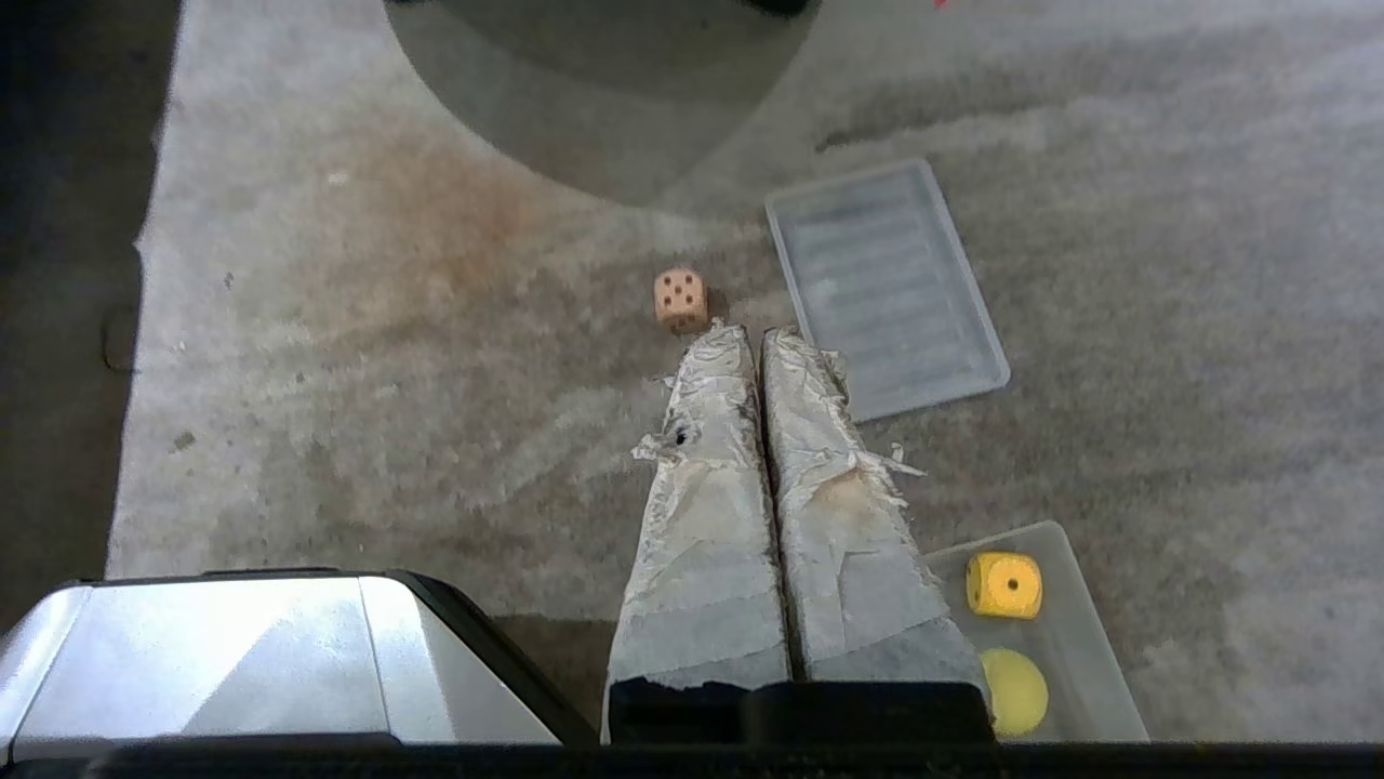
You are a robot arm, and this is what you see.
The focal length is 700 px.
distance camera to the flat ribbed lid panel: 72.9 cm
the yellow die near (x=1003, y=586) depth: 58.0 cm
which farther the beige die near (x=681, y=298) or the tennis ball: the beige die
